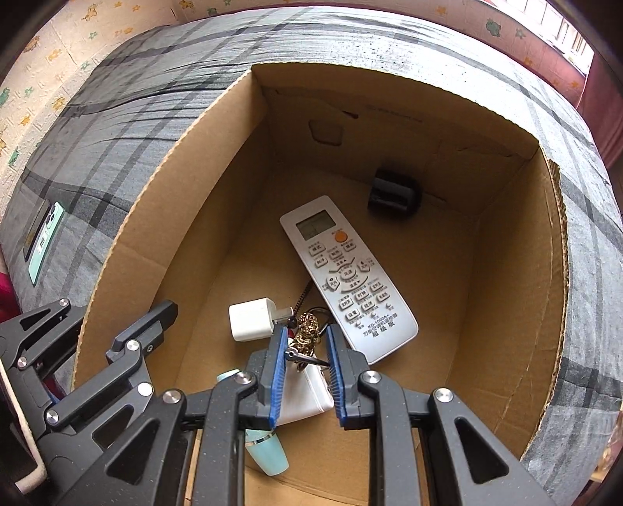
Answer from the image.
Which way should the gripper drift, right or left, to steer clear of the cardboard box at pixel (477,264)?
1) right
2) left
2)
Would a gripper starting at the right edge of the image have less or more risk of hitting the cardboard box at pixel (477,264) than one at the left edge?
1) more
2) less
1)
